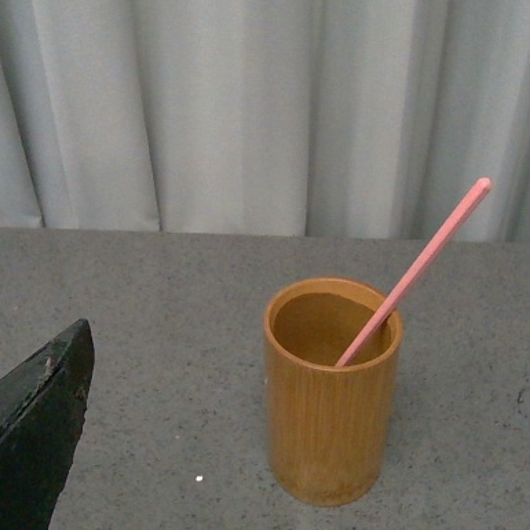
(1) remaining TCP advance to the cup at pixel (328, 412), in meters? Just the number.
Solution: 0.136
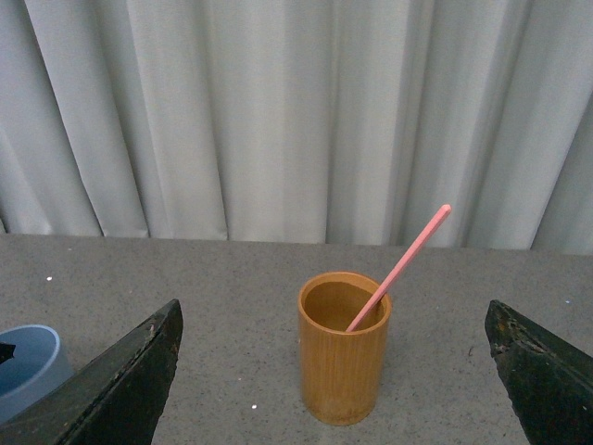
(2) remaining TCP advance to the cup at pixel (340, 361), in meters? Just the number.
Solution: 0.135
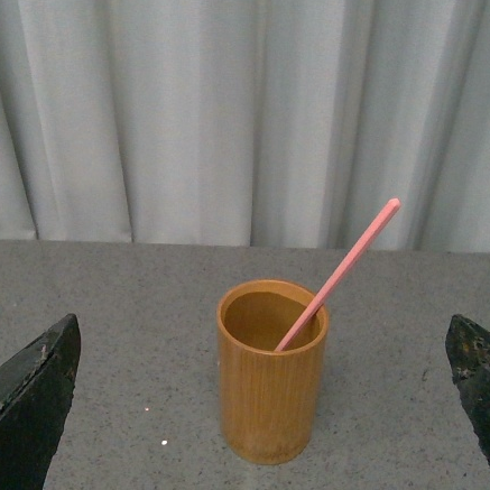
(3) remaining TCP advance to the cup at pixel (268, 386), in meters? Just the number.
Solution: 0.138
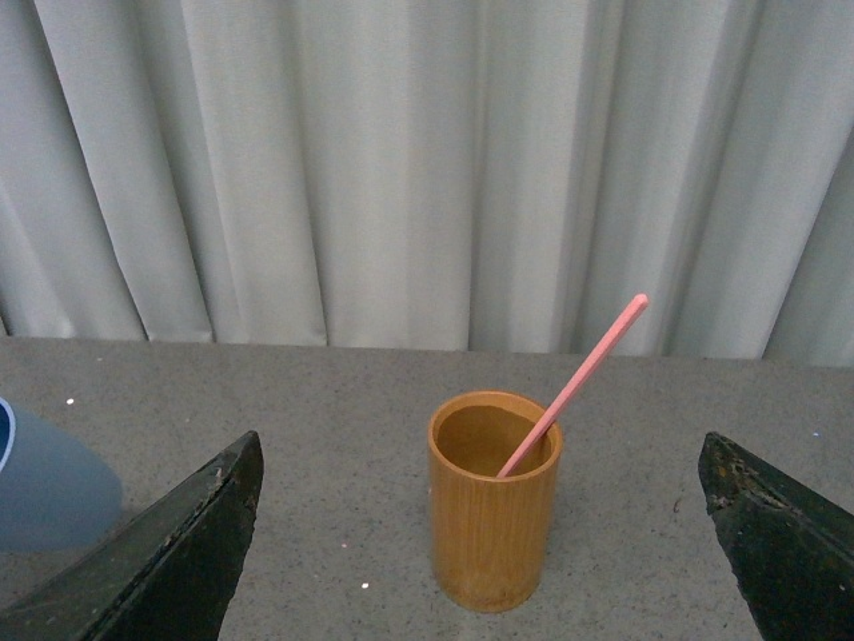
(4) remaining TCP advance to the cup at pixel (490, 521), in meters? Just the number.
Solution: 0.136
